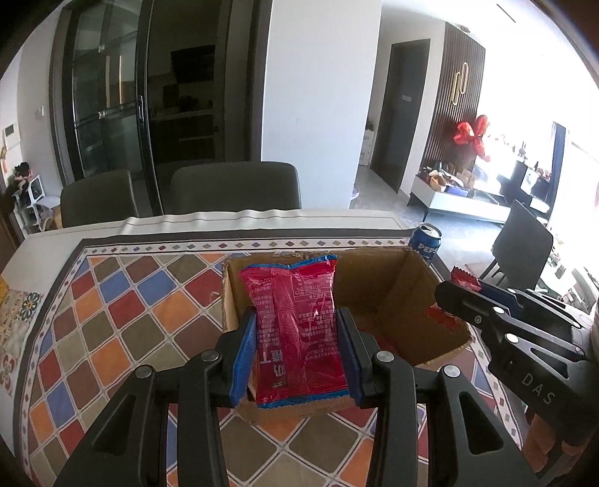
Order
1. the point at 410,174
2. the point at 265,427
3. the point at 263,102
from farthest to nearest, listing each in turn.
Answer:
the point at 410,174 → the point at 263,102 → the point at 265,427

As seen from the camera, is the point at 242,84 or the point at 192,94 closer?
the point at 242,84

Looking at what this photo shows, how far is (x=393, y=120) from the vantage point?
8.731 feet

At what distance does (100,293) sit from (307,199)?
1286mm

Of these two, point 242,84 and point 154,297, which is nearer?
point 154,297

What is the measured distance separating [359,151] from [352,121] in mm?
202

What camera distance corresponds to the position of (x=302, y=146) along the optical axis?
1211 millimetres

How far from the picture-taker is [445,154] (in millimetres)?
2017

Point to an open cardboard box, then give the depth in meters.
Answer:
[377,284], 0.306 meters

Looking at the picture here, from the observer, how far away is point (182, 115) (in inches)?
94.60

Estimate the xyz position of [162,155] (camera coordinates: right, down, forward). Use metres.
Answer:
(-1.924, -1.427, 2.670)

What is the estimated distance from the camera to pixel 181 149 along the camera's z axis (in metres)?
2.693

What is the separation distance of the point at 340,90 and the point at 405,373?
53.15 inches

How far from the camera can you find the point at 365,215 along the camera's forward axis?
64.2cm

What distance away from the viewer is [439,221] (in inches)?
86.75

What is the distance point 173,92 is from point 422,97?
324.6 centimetres

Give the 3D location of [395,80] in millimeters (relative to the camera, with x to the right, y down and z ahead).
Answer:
(1393, -2444, 2322)

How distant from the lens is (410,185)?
93.59 inches

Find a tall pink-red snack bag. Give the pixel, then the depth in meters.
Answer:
(295, 325), 0.108 meters

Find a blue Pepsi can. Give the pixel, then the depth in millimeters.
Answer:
(424, 243), 392 millimeters
